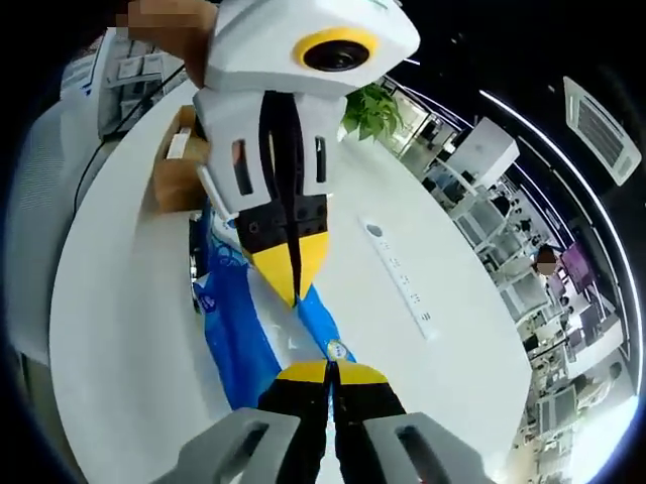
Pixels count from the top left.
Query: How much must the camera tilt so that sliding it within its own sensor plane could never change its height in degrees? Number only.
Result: 50
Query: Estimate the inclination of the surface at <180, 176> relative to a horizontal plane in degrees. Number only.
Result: 89
